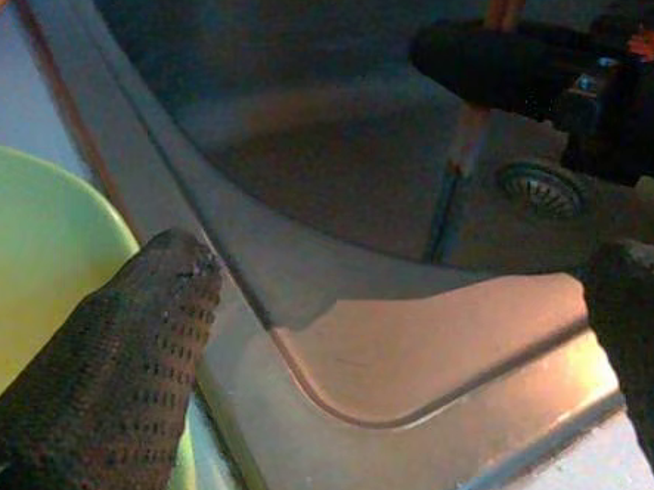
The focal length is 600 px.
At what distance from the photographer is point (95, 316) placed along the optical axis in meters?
0.071

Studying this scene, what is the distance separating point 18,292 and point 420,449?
88 millimetres

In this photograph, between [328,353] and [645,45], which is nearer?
[328,353]

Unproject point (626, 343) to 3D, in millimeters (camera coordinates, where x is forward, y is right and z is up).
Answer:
(87, 44, -15)

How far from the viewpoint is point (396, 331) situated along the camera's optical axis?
14.1 centimetres

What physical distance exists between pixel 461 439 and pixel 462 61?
0.136m

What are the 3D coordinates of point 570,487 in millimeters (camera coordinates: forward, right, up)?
(119, 49, -49)

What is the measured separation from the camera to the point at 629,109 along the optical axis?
0.171 m

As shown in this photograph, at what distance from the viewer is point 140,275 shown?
8.1 centimetres

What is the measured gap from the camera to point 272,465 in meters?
0.114

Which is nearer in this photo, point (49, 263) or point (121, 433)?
point (121, 433)

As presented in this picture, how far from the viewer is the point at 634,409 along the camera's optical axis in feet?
0.282

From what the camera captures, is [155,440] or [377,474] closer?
[155,440]

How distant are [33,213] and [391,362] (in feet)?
0.288

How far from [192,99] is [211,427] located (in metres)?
0.343

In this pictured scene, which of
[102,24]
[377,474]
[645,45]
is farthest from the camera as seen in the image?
[102,24]

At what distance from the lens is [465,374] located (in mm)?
133

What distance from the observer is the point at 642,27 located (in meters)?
0.169

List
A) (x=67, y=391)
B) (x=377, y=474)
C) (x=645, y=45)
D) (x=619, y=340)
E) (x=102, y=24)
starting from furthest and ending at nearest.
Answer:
(x=102, y=24) > (x=645, y=45) > (x=377, y=474) > (x=619, y=340) > (x=67, y=391)

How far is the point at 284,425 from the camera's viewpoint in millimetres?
120

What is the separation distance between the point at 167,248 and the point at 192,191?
0.271 feet

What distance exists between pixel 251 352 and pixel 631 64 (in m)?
0.134

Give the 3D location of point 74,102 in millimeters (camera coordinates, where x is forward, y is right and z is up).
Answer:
(195, -83, 47)
